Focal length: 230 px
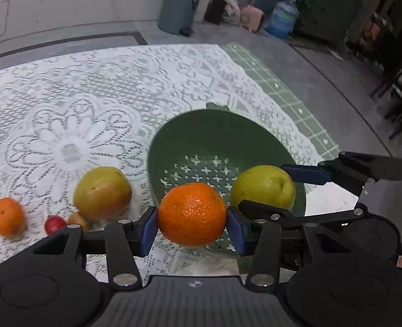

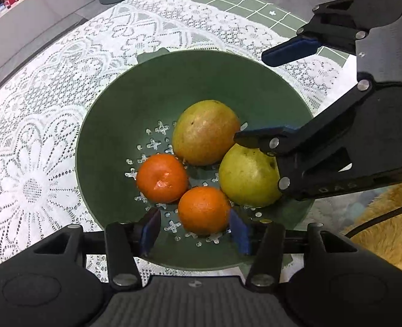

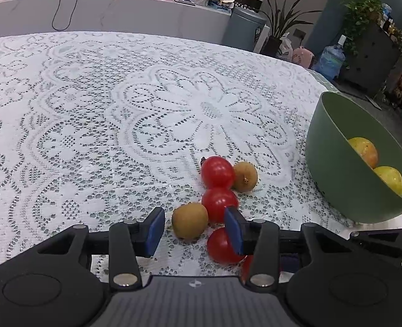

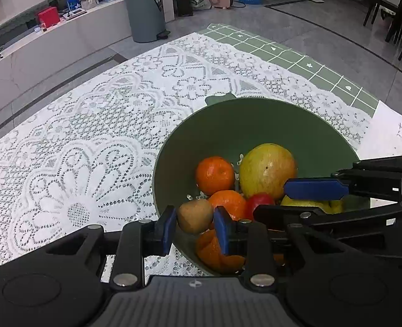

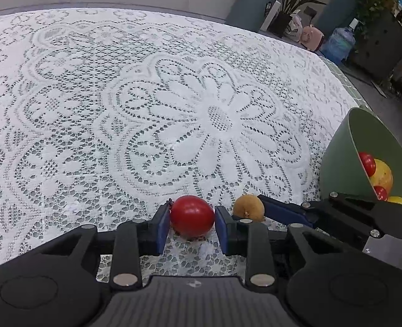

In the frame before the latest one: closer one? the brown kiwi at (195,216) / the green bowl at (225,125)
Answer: the brown kiwi
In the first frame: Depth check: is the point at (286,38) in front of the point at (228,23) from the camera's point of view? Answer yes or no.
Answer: no
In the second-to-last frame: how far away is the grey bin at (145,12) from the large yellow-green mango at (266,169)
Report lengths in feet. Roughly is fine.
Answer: roughly 5 feet
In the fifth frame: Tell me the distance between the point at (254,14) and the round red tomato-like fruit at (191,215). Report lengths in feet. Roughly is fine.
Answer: Looks like 5 feet.
